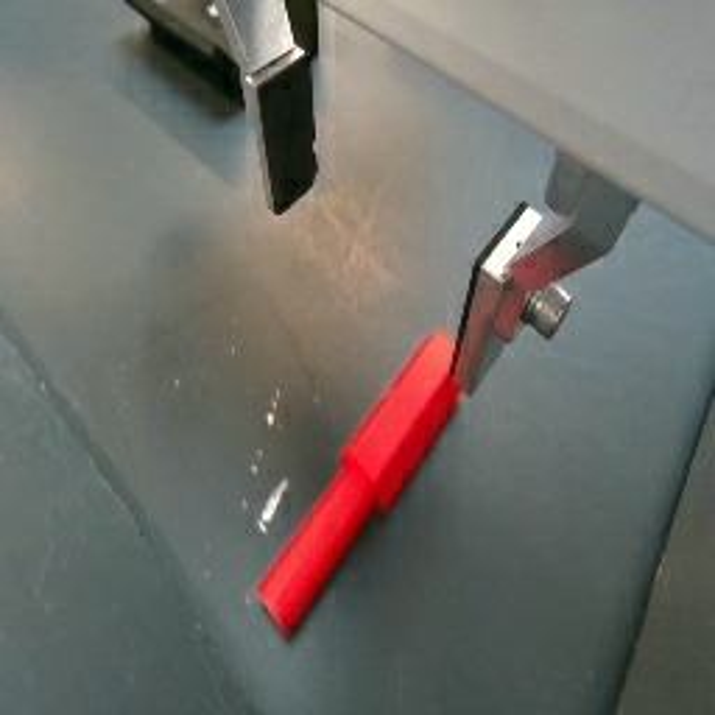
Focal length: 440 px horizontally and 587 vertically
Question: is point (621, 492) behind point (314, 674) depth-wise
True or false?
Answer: True

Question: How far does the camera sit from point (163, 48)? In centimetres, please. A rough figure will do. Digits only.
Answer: 31

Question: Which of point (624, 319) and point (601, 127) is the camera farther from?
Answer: point (624, 319)

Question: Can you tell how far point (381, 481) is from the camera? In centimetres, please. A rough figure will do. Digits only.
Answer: 15

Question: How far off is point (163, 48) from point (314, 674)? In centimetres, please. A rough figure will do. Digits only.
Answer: 32

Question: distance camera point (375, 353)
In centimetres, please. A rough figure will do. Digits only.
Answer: 20

